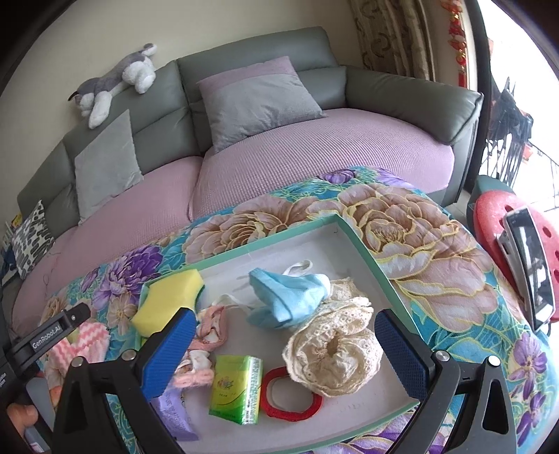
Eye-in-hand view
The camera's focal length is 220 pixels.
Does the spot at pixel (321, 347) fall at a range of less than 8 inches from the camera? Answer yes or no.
yes
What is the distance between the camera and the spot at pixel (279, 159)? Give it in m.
about 0.484 meters
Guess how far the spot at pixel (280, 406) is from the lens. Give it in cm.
about 15.6 centimeters
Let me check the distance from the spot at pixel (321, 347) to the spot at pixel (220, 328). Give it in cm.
about 10.9 centimeters
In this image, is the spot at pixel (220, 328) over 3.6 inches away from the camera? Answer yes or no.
yes
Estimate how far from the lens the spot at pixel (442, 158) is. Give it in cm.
about 48.4 centimeters
